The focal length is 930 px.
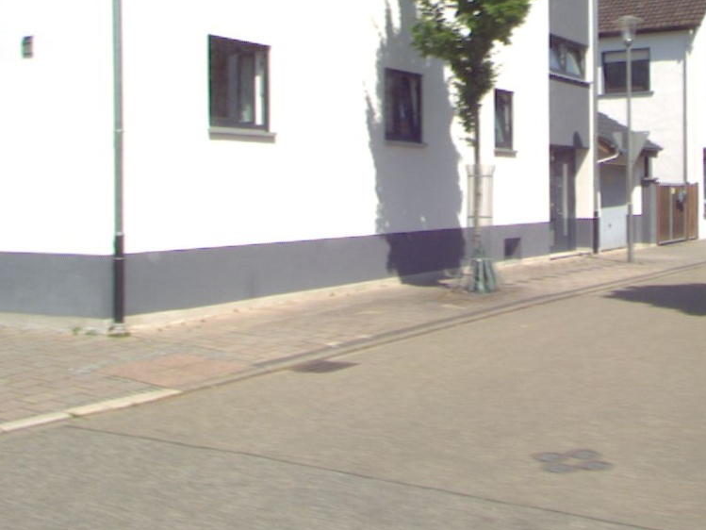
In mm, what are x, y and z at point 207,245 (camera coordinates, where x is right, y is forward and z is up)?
(-1762, 11642, 243)

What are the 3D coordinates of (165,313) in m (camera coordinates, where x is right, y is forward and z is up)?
(-2.16, 11.12, -0.53)

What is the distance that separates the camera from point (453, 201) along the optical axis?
1632 centimetres

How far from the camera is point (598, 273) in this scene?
55.1ft

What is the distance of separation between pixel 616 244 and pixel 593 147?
130 inches

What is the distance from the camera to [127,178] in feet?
34.5

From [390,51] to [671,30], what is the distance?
1701 cm

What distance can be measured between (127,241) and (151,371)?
2.33 m

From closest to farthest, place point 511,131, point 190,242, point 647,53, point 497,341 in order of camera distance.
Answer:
point 497,341, point 190,242, point 511,131, point 647,53

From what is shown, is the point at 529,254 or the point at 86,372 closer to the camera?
the point at 86,372

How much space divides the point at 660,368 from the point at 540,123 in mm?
11868

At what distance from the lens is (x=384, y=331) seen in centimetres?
1065

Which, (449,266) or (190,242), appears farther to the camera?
(449,266)

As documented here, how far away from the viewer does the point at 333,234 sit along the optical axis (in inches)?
535

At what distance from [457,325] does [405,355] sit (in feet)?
6.61

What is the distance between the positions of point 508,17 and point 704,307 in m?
4.45

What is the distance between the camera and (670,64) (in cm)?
2852

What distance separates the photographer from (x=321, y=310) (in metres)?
12.2

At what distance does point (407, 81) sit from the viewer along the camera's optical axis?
1547cm

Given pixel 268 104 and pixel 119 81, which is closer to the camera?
pixel 119 81

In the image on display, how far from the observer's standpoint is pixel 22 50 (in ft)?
36.6

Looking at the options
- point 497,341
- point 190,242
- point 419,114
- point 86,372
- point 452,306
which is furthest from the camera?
point 419,114

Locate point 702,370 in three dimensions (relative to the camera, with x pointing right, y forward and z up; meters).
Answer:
(2.96, 7.65, -0.85)
